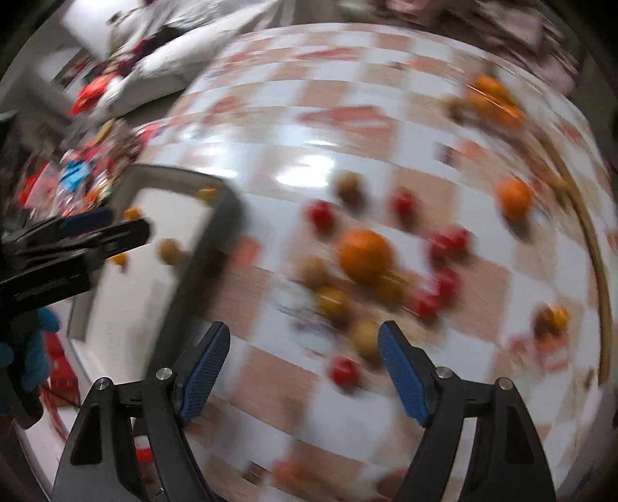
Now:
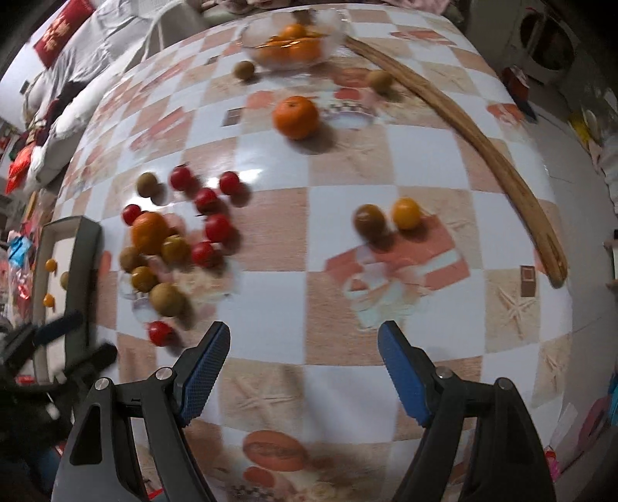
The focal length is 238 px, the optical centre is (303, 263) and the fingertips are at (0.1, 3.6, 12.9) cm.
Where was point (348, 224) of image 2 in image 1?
[528, 314]
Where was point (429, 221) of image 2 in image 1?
[563, 325]
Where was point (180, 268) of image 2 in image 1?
[386, 306]
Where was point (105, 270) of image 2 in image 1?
[244, 262]
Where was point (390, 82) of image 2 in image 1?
[564, 191]
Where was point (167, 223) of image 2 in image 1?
[389, 252]
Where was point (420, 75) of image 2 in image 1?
[578, 187]
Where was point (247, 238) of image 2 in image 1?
[461, 300]
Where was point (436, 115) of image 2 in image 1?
[582, 234]
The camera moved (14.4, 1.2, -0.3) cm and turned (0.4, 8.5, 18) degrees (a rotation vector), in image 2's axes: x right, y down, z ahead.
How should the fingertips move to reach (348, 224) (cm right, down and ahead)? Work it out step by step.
Same point in image 1: (528, 314)
Lens distortion: too large to triangulate
Depth by eye ≈ 16.1 cm
Right of the camera = (x − centre x) × depth / focal length = (348 − 303) × 16.1 / 238 = 3.0 cm
Down from the camera = (y − centre y) × depth / focal length = (224 − 263) × 16.1 / 238 = -2.6 cm
From the fingertips = (right, down, depth) − fingertips = (3.0, -2.6, 16.1) − (0.1, 3.6, 12.9) = (2.9, -6.2, 3.2) cm
Between the fingers? no
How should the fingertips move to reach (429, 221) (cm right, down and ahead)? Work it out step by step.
Same point in image 1: (563, 325)
Lens distortion: too large to triangulate
Depth by eye ≈ 15.1 cm
Right of the camera ≈ 9.0 cm
Down from the camera ≈ -3.0 cm
From the fingertips = (right, down, depth) − fingertips = (9.0, -3.0, 15.1) − (0.1, 3.6, 12.9) = (8.9, -6.6, 2.2) cm
Between the fingers? no
